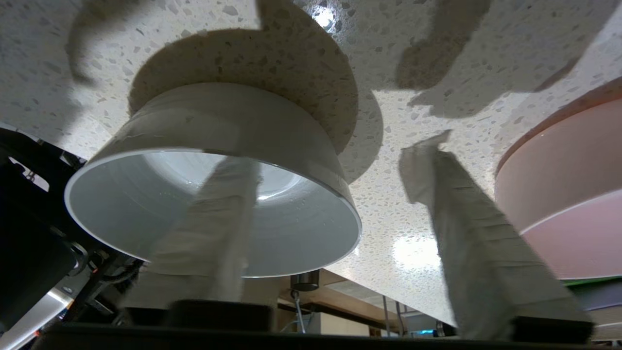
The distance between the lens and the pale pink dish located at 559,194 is 13.1 centimeters.
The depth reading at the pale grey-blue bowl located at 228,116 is 11.2 centimeters.
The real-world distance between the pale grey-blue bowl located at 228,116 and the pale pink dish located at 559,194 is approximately 13.9 centimeters.
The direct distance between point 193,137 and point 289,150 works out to 3.2 centimeters.
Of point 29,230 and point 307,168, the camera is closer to point 307,168.
